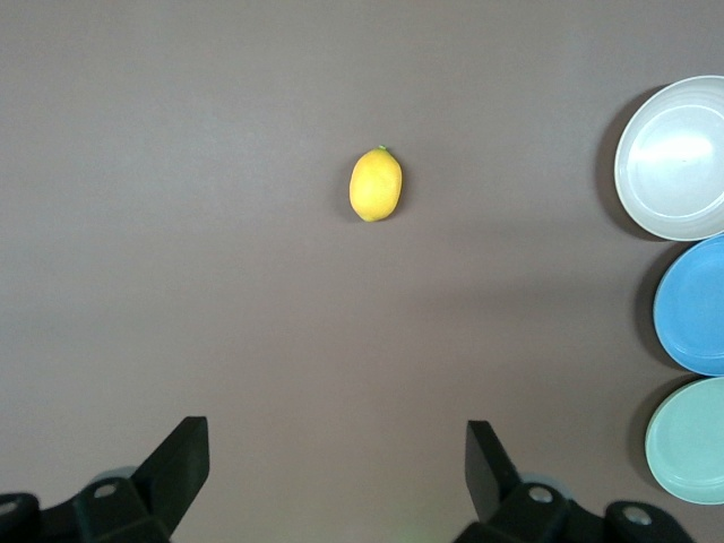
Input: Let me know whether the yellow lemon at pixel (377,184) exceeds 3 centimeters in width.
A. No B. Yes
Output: B
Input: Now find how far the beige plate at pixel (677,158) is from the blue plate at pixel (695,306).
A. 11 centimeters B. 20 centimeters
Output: B
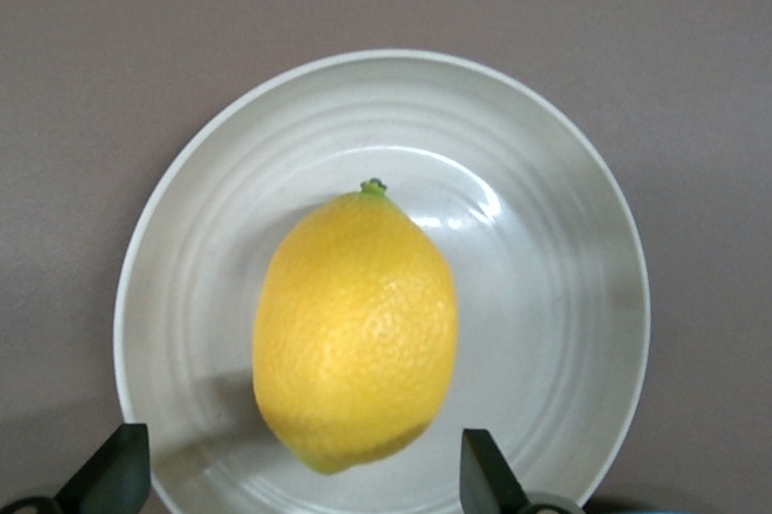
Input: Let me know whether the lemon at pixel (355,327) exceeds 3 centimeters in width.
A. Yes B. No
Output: A
